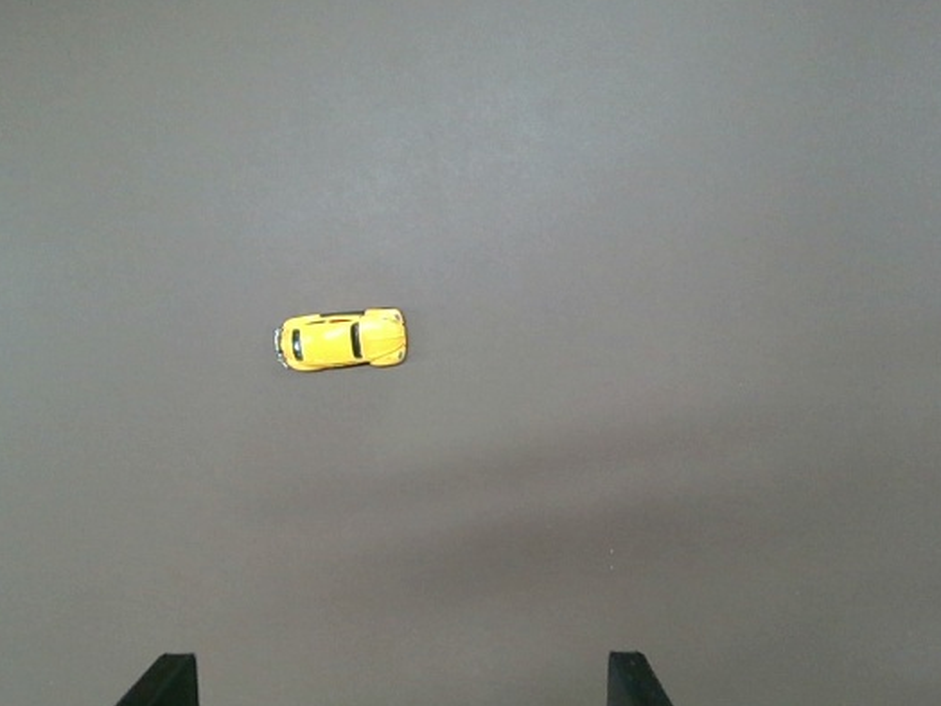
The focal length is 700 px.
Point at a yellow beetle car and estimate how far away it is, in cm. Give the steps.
Location: (325, 340)
Opposite edges: (275, 344), (406, 335)
Size in pixels = sqrt((406 - 275)^2 + (344 - 335)^2) = 131 px
Real size ≈ 10.9 cm
Distance = focal length * real size / size in pixels = 700 * 10.9 / 131 = 58.2 cm
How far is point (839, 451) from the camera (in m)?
0.600
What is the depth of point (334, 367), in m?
0.584
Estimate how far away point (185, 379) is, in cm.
61.3
